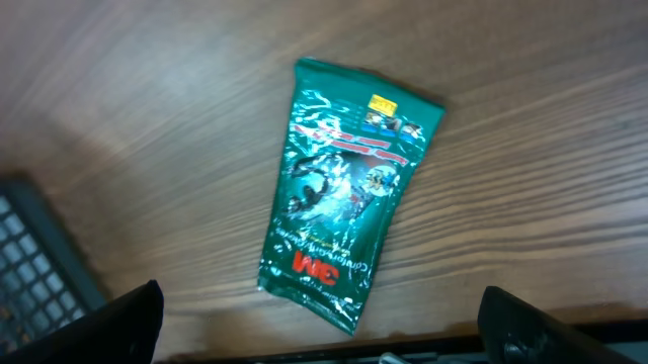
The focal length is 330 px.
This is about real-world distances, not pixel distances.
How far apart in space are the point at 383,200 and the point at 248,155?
0.521 ft

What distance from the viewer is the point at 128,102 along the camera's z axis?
0.401m

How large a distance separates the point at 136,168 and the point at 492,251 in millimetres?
441

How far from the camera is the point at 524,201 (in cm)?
29.5

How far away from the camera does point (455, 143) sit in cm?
29.6

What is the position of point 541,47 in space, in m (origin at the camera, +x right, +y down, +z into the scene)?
(0.170, -0.103, 0.250)

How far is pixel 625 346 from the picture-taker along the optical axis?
11.17 inches

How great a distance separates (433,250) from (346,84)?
7.51 inches

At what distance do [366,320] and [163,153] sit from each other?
328mm

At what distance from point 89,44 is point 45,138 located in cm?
18.4

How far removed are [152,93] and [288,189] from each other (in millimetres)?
200

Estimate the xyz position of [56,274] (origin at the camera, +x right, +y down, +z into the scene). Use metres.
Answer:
(-0.429, 0.151, 0.526)

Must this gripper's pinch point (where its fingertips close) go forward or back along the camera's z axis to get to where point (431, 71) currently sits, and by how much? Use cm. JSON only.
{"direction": "forward", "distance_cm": 18.6}

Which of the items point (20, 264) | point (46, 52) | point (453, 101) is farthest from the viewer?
point (20, 264)

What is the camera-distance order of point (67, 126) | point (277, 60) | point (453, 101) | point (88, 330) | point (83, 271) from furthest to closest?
point (83, 271) > point (67, 126) > point (277, 60) > point (453, 101) > point (88, 330)

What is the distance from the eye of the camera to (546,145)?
27.3 centimetres

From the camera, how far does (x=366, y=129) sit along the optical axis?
0.298 metres

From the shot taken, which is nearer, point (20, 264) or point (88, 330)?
point (88, 330)

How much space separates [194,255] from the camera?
46.4cm

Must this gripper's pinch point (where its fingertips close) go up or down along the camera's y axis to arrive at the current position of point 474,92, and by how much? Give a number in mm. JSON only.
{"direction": "up", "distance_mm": 110}

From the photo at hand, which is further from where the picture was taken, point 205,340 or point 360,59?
point 205,340

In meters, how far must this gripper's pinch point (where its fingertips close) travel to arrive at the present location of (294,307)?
0.371

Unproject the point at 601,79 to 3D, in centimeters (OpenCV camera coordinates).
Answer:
(21.2, -7.7, 24.5)

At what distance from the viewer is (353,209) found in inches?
13.20

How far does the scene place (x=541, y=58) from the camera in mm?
252

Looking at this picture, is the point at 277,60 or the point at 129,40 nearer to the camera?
the point at 277,60

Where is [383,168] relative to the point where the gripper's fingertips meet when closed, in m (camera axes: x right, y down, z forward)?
(0.059, -0.047, 0.216)
